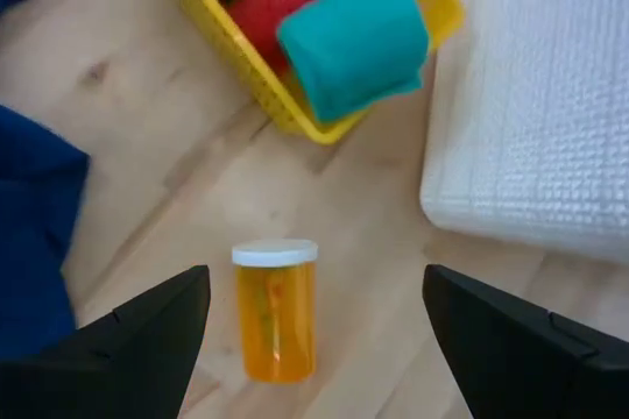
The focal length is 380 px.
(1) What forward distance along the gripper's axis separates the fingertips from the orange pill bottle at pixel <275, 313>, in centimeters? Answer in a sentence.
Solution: The orange pill bottle at pixel <275, 313> lies ahead of the gripper tips, along the gripper axis, by 6 centimeters.
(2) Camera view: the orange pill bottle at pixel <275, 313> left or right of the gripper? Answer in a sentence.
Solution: The lateral correction needed for the orange pill bottle at pixel <275, 313> is to the left.
